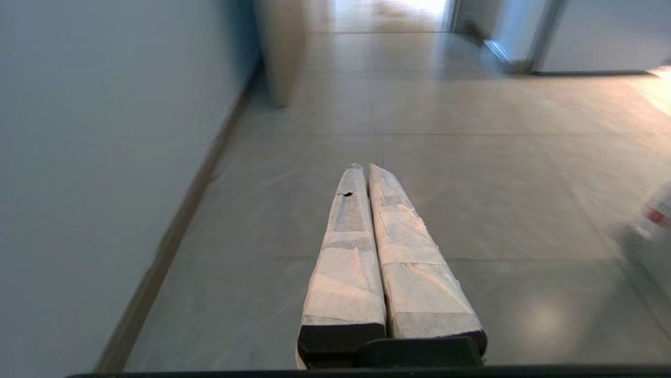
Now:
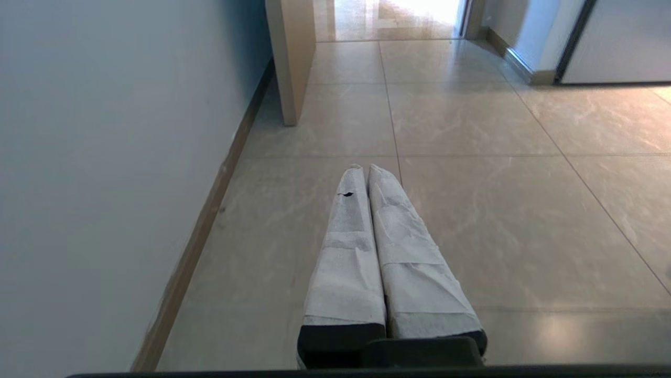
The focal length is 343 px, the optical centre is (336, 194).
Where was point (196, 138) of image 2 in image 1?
[194, 111]
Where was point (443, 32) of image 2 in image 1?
[430, 26]
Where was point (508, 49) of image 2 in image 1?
[492, 42]
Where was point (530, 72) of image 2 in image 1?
[510, 62]
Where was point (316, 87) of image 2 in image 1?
[307, 74]
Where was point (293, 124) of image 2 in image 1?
[283, 106]
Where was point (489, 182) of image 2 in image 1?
[460, 157]
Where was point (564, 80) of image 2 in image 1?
[537, 69]
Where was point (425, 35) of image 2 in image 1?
[413, 28]
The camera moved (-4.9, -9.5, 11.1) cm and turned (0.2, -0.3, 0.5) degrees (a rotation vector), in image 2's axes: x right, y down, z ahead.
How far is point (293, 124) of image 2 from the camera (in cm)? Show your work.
Same point in image 1: (283, 106)
Lens distortion: small
Corrected for the turn = (283, 106) rotated by (-0.2, 0.3, -0.5) degrees = (284, 108)
Shift in y = 108 − 124 = -16 px
Pixels from centre = 108 − 194 = -86 px
Depth = (focal length × move down − pixels from centre × move ahead) / shift = (343 × (-9.5) − (-86) × 11.1) / (-16) = (-3258.5 − (-954.6)) / (-16) = -2303.9 / (-16) = 144.0 cm
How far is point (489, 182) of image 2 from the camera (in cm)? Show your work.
Same point in image 1: (460, 157)
Lens distortion: small
Corrected for the turn = (460, 157) rotated by (-0.2, 0.3, -0.5) degrees = (462, 157)
Shift in x = 462 − 489 = -27 px
Pixels from centre = 462 − 336 = 126 px
Depth = (focal length × move right − pixels from centre × move ahead) / shift = (343 × (-4.9) − 126 × 11.1) / (-27) = (-1680.7 − 1398.6) / (-27) = -3079.3 / (-27) = 114.0 cm
